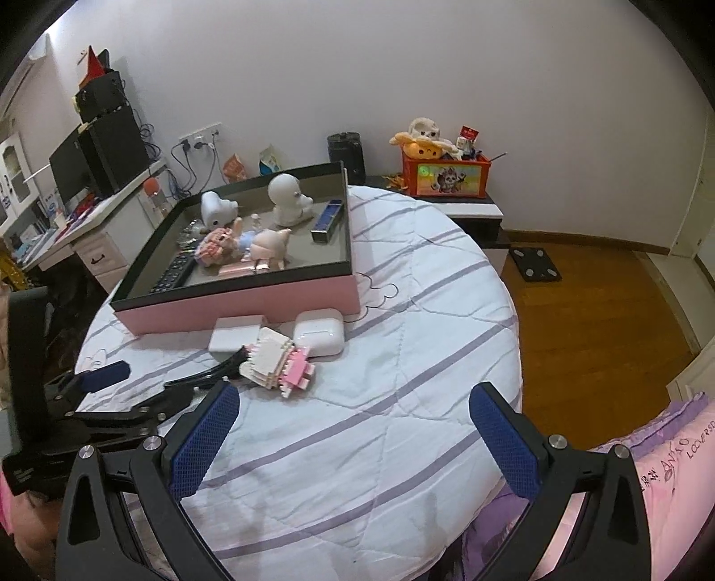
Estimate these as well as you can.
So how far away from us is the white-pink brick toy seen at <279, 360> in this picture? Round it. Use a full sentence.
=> Measured from the camera, the white-pink brick toy seen at <279, 360> is 8 inches away.
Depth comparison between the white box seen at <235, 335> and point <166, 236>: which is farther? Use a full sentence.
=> Comparing the white box seen at <235, 335> with point <166, 236>, the object at greater depth is point <166, 236>.
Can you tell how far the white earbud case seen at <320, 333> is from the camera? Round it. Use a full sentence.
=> The depth of the white earbud case seen at <320, 333> is 9 inches.
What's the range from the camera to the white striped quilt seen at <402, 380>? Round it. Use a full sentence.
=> From where the picture was taken, the white striped quilt seen at <402, 380> is about 8 inches away.
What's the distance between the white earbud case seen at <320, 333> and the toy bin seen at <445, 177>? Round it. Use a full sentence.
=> Measured in 3D, the distance from the white earbud case seen at <320, 333> to the toy bin seen at <445, 177> is 36 inches.
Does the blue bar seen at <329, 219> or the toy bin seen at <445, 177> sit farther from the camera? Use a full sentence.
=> Seen from the camera, of the blue bar seen at <329, 219> and the toy bin seen at <445, 177> the further one is the toy bin.
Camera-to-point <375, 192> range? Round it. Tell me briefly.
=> Measured from the camera, point <375, 192> is 16 inches away.
